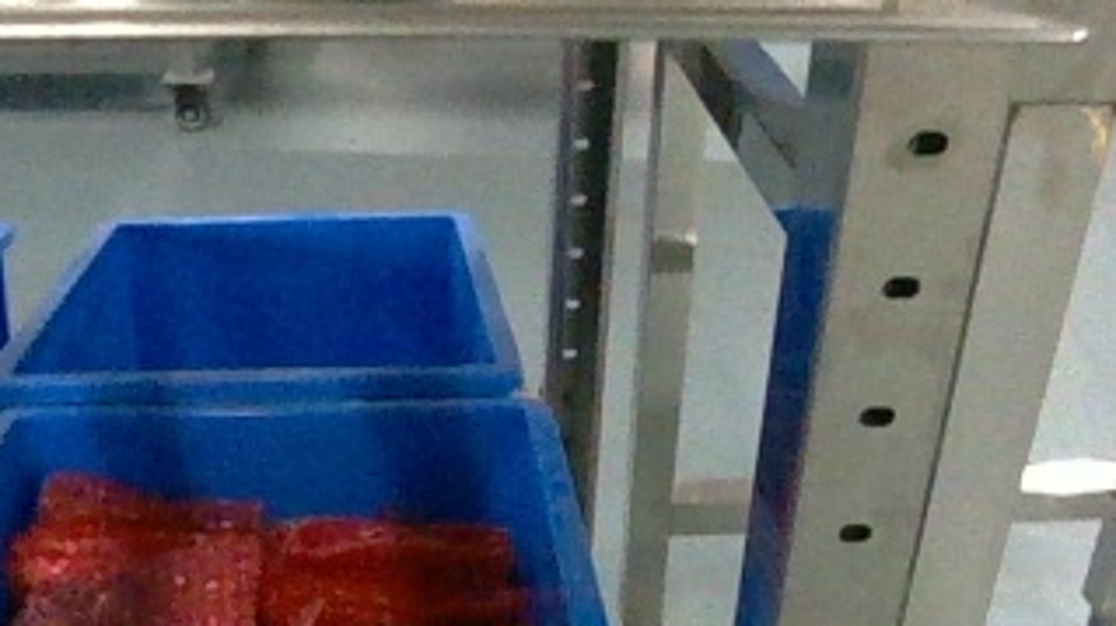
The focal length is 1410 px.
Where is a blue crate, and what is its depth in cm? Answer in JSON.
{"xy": [414, 326], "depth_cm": 136.3}
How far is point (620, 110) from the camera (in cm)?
107.8
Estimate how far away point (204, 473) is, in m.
0.898
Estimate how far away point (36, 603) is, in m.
0.802
